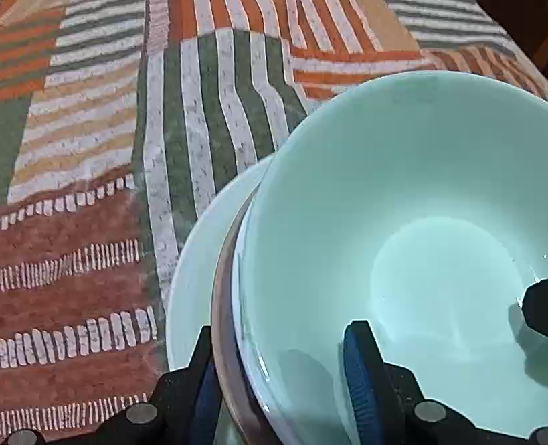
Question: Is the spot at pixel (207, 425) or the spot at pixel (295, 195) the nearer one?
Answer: The spot at pixel (207, 425)

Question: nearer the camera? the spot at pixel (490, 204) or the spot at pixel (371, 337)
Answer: The spot at pixel (371, 337)

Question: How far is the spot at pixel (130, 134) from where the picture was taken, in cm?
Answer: ~21.8cm

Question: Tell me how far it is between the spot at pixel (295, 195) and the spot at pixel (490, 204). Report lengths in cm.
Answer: ~8.9cm

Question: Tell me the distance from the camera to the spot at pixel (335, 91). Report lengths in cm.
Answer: ~26.4cm

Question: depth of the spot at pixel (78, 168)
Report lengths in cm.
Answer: ~21.0cm

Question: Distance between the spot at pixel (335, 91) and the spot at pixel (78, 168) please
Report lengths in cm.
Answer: ~16.9cm

